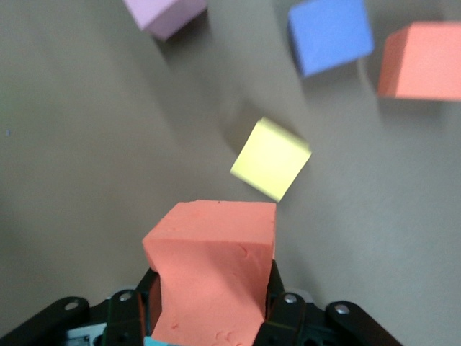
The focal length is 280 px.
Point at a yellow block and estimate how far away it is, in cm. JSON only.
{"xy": [272, 156], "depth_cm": 29.0}
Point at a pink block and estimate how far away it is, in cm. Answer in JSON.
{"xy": [421, 60], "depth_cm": 24.2}
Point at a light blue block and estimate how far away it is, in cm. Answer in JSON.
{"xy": [330, 32], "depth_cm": 24.9}
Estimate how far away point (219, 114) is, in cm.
34.7
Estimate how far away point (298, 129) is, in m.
0.335
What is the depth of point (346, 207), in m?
0.351
